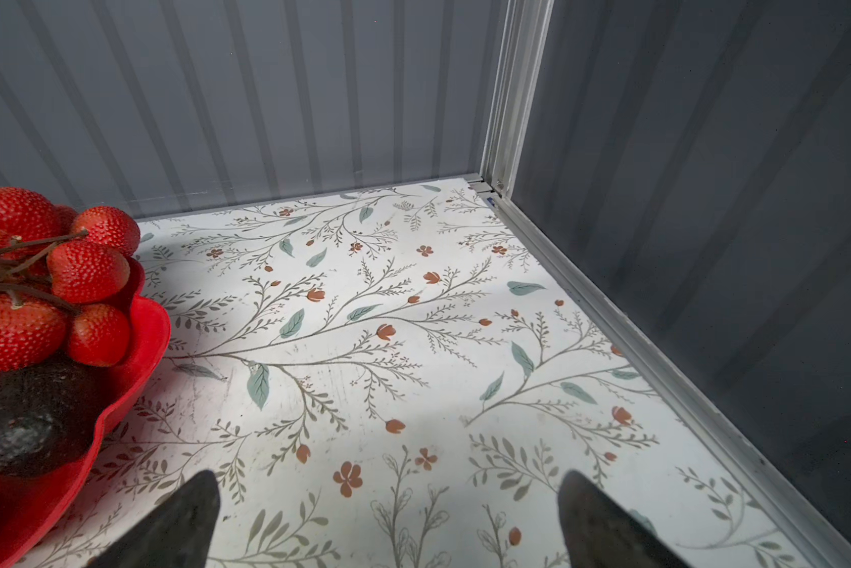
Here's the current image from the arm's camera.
**Looking at this frame, how far are the fingertips from the dark avocado, in centimetres?**
Close to 19.8cm.

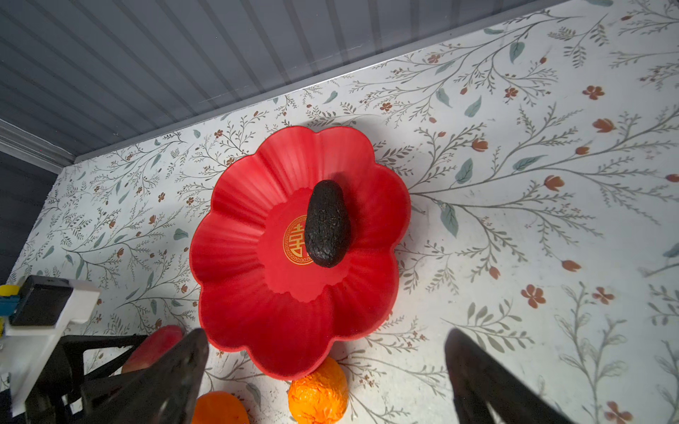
**Looking at this frame, how far are the fingertips from the dark avocado at [326, 223], in centimetres?**
Close to 14.9cm.

